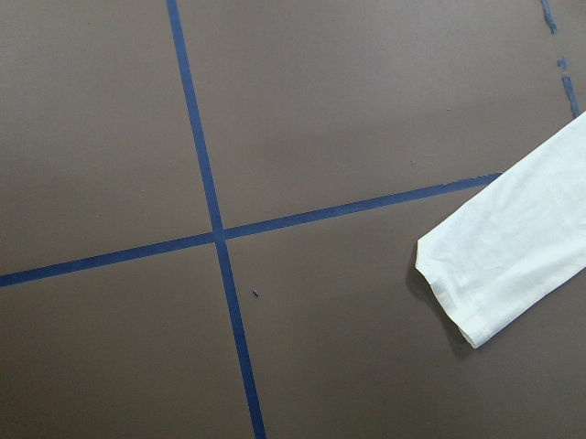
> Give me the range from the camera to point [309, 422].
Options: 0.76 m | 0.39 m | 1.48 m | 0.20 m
0.39 m
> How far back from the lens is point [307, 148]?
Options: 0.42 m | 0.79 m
0.42 m
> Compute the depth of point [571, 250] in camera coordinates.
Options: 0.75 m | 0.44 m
0.44 m
